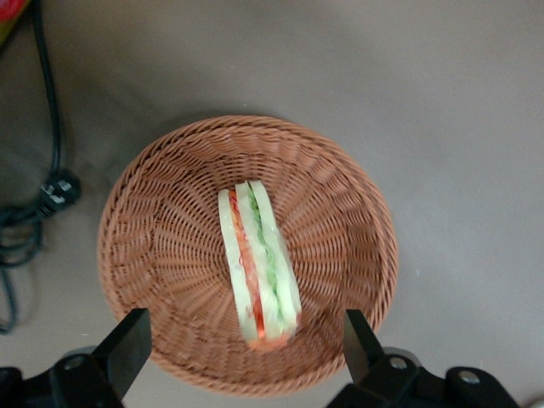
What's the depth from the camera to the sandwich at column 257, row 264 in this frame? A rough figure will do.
about 28 centimetres
